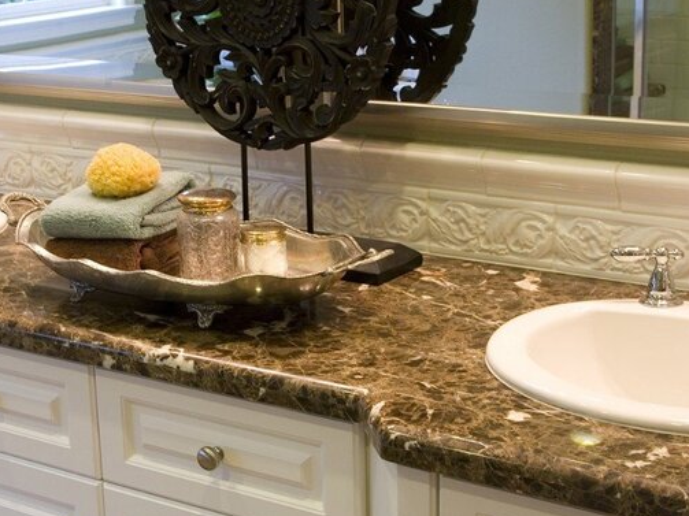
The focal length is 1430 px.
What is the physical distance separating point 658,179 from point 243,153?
1.85 feet

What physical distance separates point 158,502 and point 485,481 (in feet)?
1.68

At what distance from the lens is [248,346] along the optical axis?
1.67 meters

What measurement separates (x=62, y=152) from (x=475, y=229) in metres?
0.77

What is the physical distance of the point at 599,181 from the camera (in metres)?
1.88

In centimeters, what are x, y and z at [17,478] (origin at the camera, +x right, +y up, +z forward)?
(-43, -29, 185)

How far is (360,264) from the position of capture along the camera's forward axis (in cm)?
188

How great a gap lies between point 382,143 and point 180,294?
50 centimetres

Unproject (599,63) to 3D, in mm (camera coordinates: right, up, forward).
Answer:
(330, 252, 1882)

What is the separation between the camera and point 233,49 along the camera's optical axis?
1930 mm

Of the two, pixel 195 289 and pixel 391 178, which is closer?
pixel 195 289

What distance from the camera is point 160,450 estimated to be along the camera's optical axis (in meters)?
1.72

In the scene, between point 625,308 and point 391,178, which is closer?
point 625,308

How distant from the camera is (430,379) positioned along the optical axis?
156 cm

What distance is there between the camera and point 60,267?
1780mm

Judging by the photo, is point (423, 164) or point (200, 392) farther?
point (423, 164)

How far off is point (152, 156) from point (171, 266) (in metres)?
0.31

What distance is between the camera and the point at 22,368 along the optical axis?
1.80 meters

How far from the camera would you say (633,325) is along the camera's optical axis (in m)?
1.74

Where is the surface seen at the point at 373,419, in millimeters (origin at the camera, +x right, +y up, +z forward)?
(29, -166, 1470)

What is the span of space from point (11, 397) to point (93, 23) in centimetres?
73
